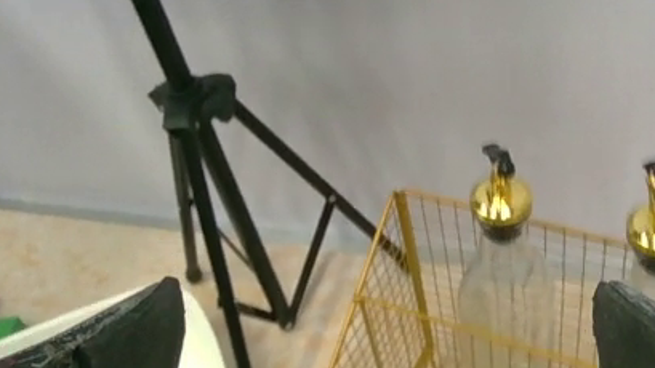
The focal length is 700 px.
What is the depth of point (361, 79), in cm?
66.9
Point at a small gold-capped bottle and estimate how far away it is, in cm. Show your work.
Pixel: (506, 295)
Opposite edges: (457, 301), (553, 301)
Span in pixels = 553 − 457 = 96 px
Real span ≈ 6.1 cm
Depth = focal length × real span / span in pixels = 700 × 6.1 / 96 = 44.5 cm
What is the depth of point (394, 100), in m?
0.675
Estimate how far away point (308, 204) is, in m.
0.815
